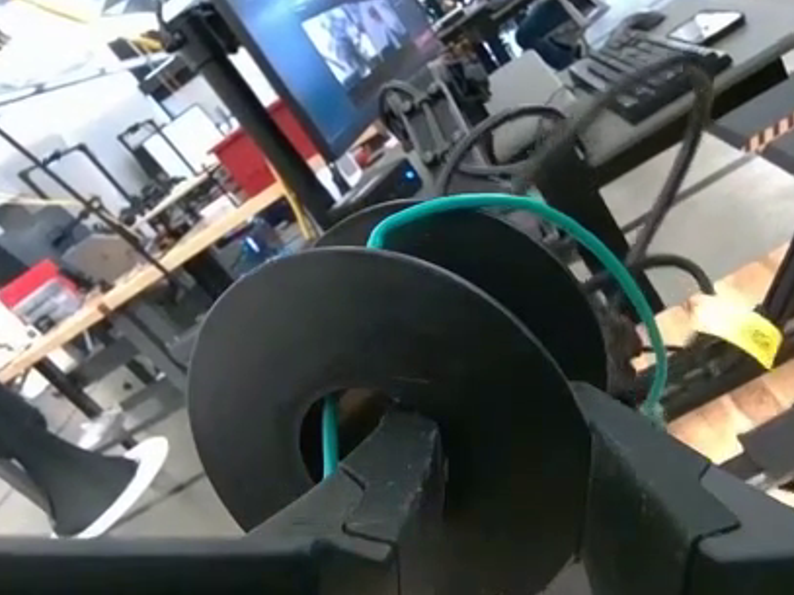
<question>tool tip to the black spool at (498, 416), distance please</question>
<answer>0.023 m</answer>
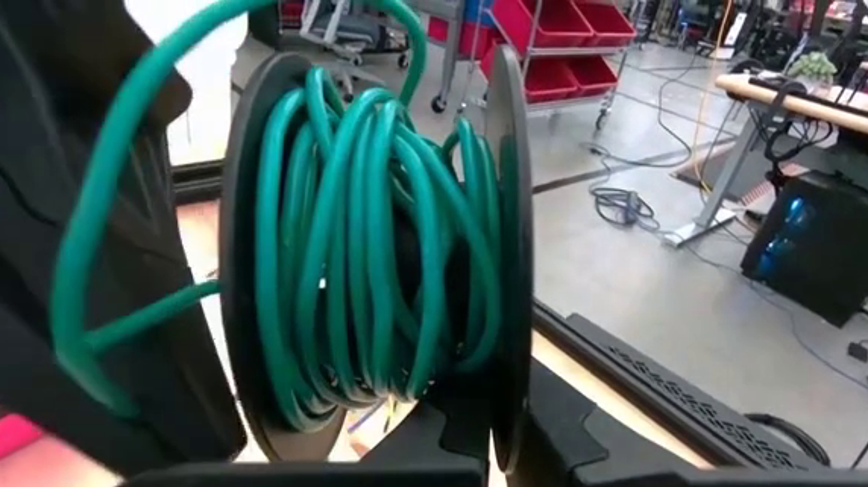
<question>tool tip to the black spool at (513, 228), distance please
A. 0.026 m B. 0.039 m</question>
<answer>B. 0.039 m</answer>
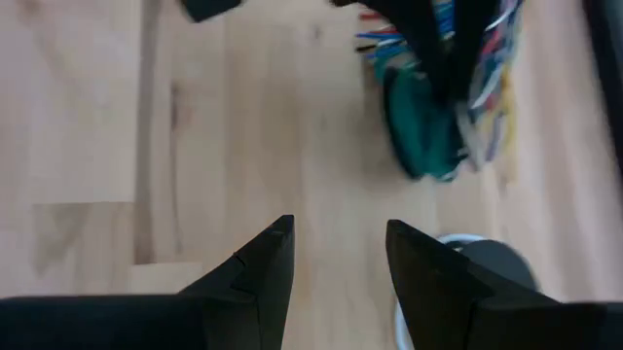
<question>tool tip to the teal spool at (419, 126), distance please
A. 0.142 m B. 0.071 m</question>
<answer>B. 0.071 m</answer>
